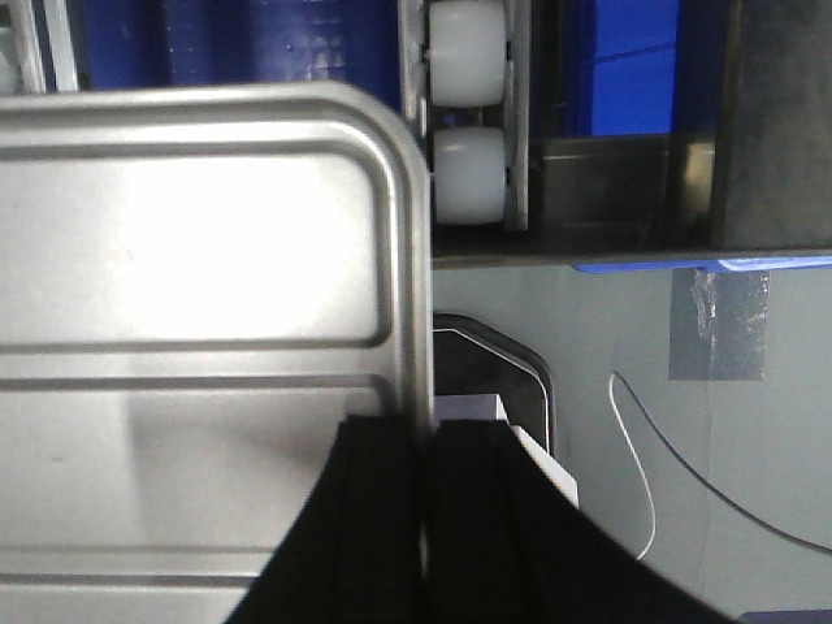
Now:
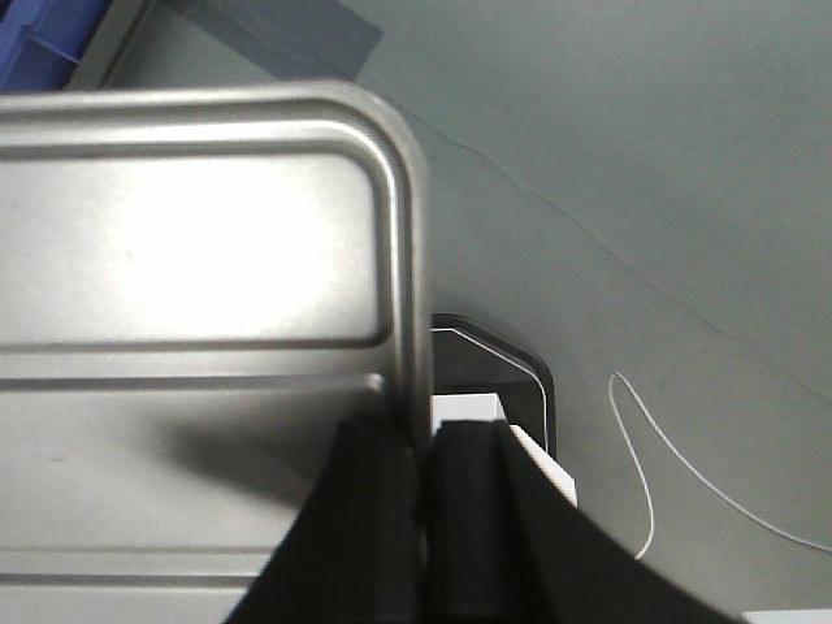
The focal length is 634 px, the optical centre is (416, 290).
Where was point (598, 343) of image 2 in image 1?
[599, 342]
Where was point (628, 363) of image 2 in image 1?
[629, 362]
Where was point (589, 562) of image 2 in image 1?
on the gripper
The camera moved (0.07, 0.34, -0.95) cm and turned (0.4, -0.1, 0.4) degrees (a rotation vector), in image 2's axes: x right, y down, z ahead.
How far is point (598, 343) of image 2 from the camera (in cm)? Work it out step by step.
Match in image 1: (599, 342)
Lens distortion: small
Without the rotation = (599, 342) rotated by (-0.4, 0.1, -0.4) degrees = (601, 345)
Shift in x = 601 - 598 = 3 px, too small to triangulate
Depth by eye ≈ 93.3 cm
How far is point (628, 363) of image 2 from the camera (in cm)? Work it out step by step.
Match in image 1: (629, 362)
Lens distortion: small
Without the rotation = (629, 362) rotated by (-0.4, 0.1, -0.4) degrees = (631, 365)
Shift in x = 631 - 628 = 3 px, too small to triangulate
Depth by eye ≈ 93.6 cm
